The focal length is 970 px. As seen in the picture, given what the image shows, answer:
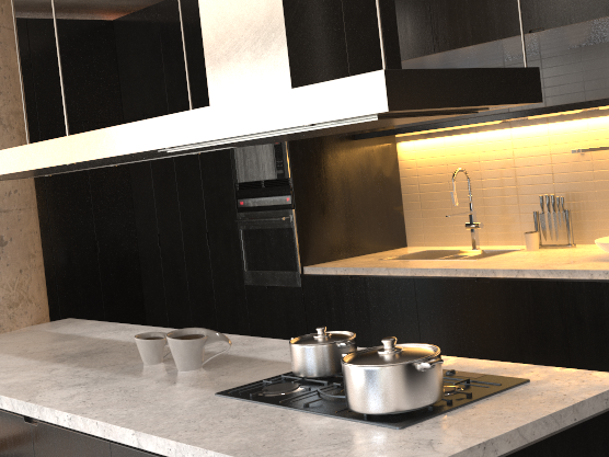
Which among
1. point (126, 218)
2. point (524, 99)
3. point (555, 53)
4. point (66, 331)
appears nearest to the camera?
point (524, 99)

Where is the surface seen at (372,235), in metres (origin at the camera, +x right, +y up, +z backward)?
(0.50, -0.05, -7.01)

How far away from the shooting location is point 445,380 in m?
2.78

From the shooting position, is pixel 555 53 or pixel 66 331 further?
pixel 555 53

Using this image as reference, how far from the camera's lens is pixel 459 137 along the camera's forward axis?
6.67 metres

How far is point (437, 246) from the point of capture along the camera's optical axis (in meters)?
6.97

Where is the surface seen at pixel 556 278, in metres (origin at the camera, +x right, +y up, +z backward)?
(1.30, -0.26, -4.92)

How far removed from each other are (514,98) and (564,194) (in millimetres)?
3862

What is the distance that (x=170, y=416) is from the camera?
2788 mm

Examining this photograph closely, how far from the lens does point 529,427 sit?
2262mm

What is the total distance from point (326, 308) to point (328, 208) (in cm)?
74

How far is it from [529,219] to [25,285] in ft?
10.2

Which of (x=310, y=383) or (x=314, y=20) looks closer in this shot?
(x=314, y=20)

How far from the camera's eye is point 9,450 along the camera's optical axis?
11.2 ft

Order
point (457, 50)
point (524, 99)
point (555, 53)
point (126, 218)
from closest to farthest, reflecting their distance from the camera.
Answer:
point (524, 99) → point (457, 50) → point (555, 53) → point (126, 218)

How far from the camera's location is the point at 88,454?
2929mm

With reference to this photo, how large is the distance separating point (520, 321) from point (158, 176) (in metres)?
3.75

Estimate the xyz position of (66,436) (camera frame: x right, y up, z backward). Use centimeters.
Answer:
(-71, -62, -303)

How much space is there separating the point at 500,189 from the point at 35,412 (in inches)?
157

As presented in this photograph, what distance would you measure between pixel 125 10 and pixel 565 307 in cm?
526

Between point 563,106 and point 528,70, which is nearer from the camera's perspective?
point 528,70

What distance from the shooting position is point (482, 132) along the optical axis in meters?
6.50

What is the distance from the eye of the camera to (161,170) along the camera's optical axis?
7.88 meters
